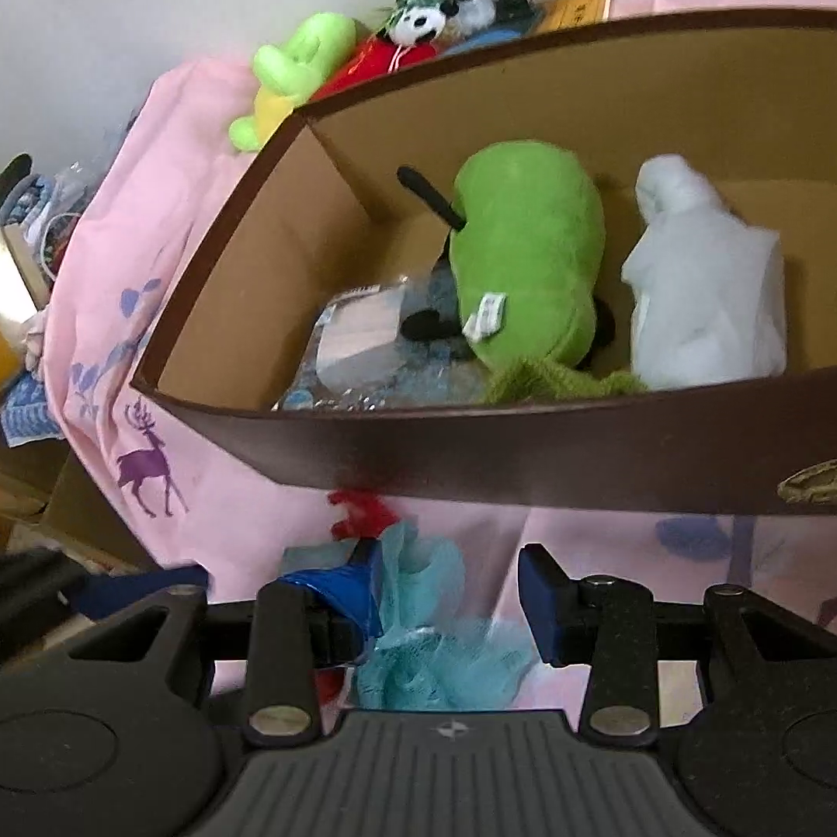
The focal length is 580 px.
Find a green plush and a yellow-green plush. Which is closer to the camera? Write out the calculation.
Green plush: pixel (532, 380), depth ≈ 19.9 cm
Yellow-green plush: pixel (527, 243), depth ≈ 23.1 cm
Depths: 19.9 < 23.1
Answer: green plush
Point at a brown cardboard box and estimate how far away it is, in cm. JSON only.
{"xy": [782, 106], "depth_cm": 23.3}
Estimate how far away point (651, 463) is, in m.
0.161
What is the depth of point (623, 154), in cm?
29.6
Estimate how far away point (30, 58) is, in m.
0.636
